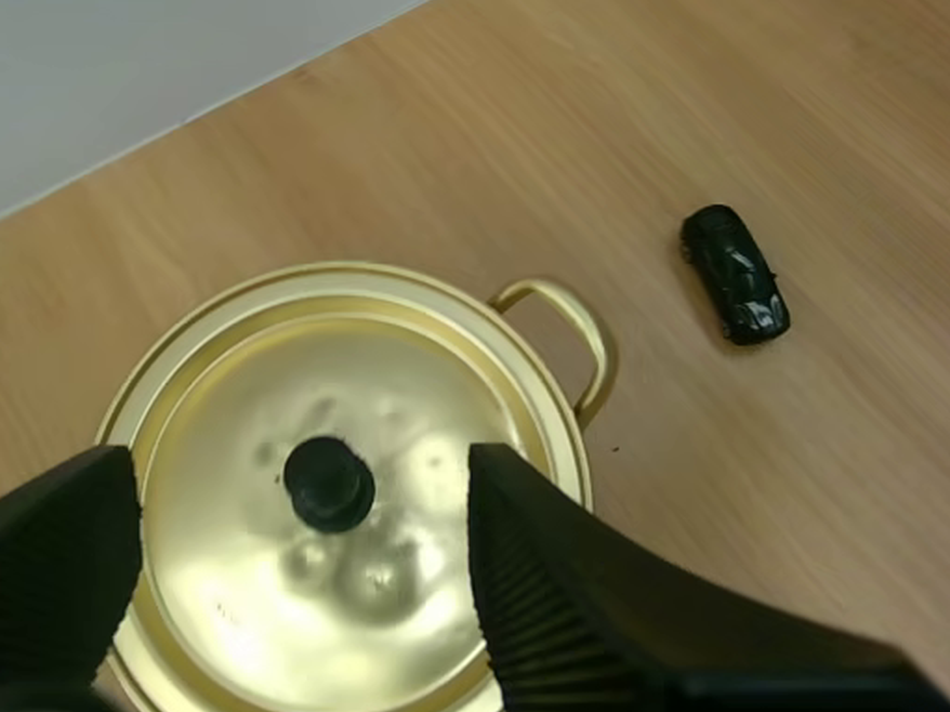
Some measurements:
Now find how far the lid knob at [326, 478] is from the car at [720, 246]. Use inches. Digits only.
8.8
Quick check: width of the car (inches)? Digits only.
1.1
Compute the real length of the car. Use inches. Digits only.
2.6
Figure out whether the lid knob or the car is nearer the camera.
lid knob
